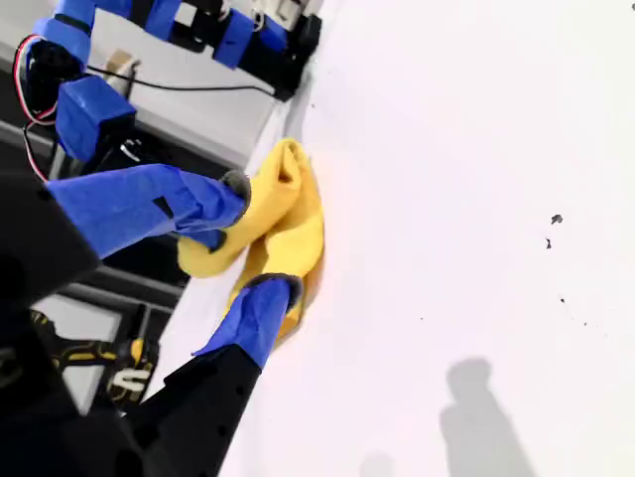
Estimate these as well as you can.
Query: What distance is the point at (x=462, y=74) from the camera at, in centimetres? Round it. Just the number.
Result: 23
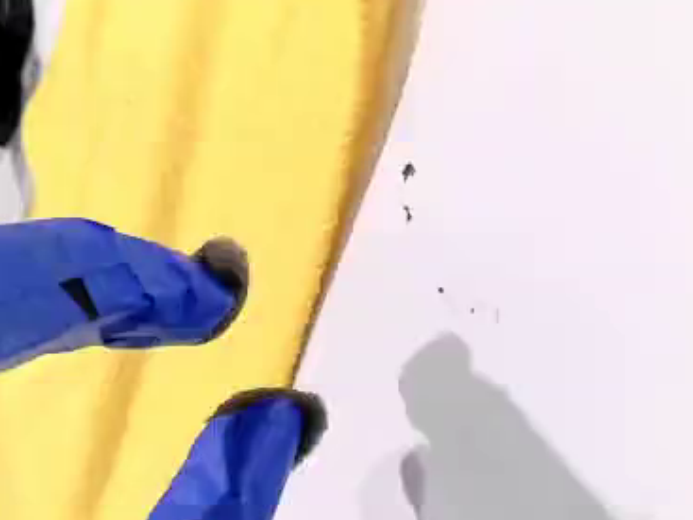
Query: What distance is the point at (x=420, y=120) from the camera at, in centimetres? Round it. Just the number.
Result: 17
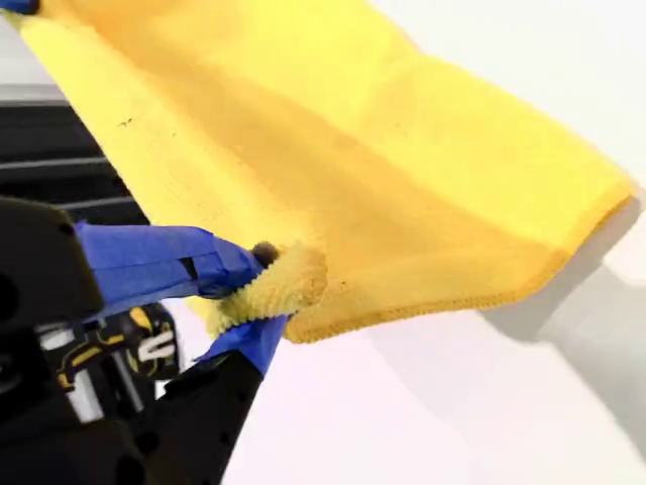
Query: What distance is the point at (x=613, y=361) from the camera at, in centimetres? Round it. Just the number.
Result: 18
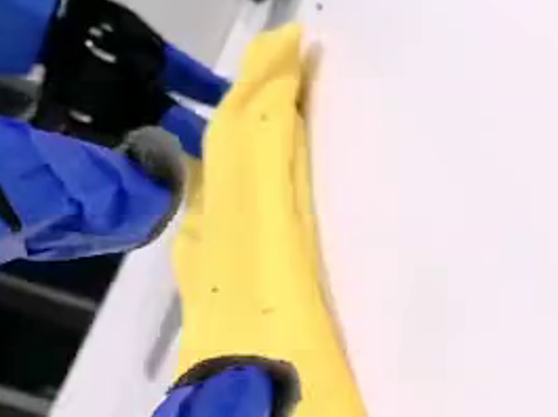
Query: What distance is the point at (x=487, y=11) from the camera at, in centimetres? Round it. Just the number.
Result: 29
